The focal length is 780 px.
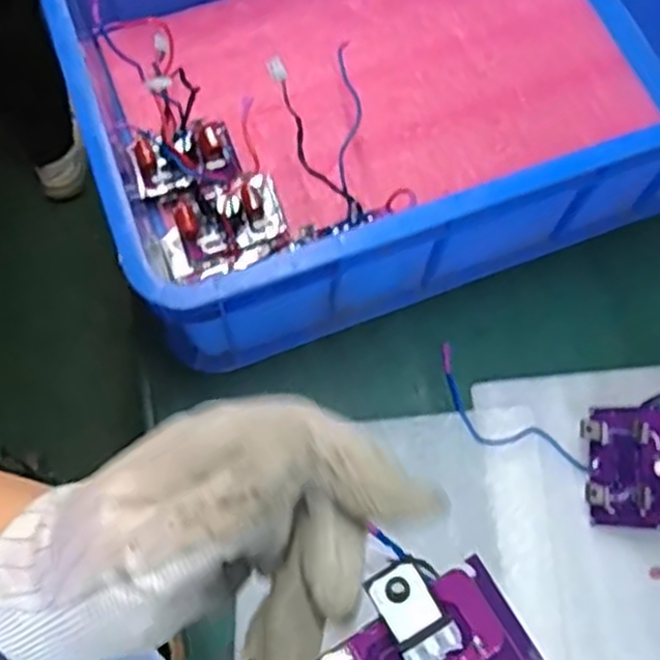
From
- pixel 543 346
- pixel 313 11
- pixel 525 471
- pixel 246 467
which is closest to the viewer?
pixel 246 467

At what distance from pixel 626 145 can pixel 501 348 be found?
0.232 metres

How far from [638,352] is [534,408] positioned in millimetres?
133

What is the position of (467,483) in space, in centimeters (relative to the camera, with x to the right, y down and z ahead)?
(11.5, 12.5, 66.2)

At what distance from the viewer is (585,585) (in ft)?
2.149

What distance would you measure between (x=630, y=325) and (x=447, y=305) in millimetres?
183

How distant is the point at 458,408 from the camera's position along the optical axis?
2.308ft

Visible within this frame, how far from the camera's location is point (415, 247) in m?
0.600

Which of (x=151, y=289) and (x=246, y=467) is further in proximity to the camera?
(x=151, y=289)

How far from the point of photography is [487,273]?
0.735 m

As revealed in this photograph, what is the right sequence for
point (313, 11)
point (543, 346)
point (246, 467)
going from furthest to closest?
point (313, 11) → point (543, 346) → point (246, 467)

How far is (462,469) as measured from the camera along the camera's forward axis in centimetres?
66.4

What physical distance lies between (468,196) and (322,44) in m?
0.342

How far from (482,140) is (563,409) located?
0.280 metres

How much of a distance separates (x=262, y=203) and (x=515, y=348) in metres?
0.275

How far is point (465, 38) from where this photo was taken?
2.710 ft

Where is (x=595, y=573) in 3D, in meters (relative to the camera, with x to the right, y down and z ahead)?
(0.217, 0.197, 0.657)

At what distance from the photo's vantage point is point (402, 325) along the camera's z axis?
72.7 centimetres

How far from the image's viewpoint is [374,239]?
54.3cm

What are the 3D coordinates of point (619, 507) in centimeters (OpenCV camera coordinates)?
(23.8, 14.3, 65.4)

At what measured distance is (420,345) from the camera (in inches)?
28.68

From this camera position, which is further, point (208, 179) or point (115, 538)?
point (208, 179)

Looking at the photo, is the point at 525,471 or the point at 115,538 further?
the point at 525,471
